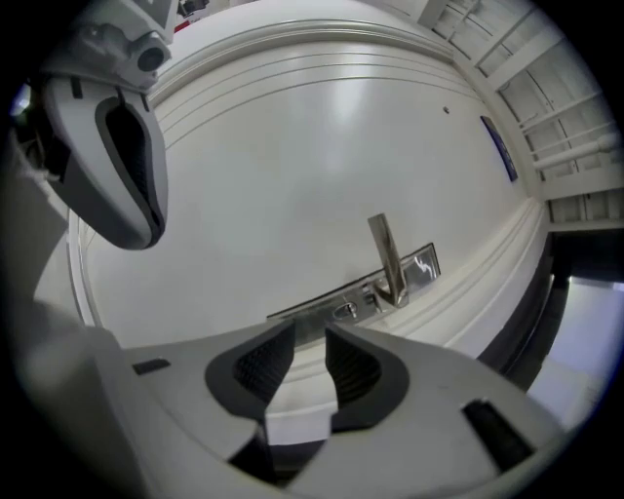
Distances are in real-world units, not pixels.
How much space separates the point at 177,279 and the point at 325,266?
10.72 inches

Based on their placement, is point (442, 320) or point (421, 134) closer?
point (442, 320)

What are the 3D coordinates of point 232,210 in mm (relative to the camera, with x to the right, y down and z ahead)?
(-129, -61, 218)

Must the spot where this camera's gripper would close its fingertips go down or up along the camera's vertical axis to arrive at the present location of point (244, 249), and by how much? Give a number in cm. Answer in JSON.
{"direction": "up", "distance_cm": 5.1}

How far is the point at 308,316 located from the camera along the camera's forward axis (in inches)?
8.43

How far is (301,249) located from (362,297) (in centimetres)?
11.9

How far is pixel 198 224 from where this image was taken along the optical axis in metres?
0.216

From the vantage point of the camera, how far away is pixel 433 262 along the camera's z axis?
0.219m

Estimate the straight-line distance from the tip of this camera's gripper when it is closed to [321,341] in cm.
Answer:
14.8

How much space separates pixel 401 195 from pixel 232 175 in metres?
0.290

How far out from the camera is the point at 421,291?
0.707 ft

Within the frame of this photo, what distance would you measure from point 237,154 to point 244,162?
2.3 cm

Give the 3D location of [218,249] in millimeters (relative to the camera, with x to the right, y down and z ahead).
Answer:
(-153, 4, 219)

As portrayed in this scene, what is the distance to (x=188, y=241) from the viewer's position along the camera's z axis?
0.216 metres

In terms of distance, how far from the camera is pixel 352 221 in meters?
0.224

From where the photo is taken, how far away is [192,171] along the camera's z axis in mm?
214

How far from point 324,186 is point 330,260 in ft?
0.383

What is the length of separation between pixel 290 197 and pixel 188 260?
0.211m

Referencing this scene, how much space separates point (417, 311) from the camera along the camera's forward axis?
0.205m

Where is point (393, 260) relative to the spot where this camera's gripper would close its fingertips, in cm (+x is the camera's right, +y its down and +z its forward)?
(9.9, -3.8, 4.9)

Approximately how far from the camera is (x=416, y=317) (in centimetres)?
20.1

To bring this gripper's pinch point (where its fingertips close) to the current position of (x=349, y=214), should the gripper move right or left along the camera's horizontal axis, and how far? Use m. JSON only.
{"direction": "right", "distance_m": 0.065}

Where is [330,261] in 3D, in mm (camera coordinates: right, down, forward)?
(27, 22, 224)
